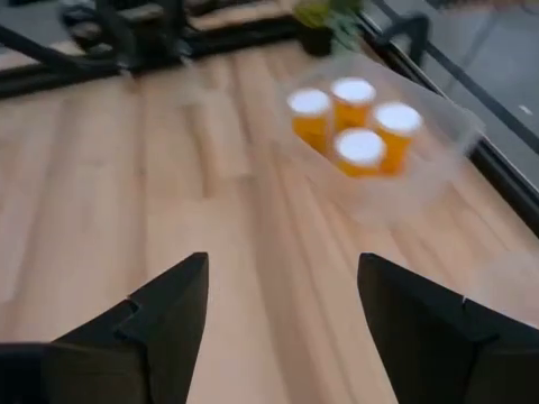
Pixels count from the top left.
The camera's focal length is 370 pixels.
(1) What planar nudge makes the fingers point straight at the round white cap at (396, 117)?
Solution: About 136 mm right and 7 mm up.
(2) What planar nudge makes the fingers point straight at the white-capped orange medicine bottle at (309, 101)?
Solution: About 52 mm right and 19 mm up.
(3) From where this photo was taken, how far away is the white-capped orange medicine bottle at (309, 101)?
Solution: The white-capped orange medicine bottle at (309, 101) sits about 407 mm away.
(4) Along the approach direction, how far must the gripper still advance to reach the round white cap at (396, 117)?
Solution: The round white cap at (396, 117): 283 mm.
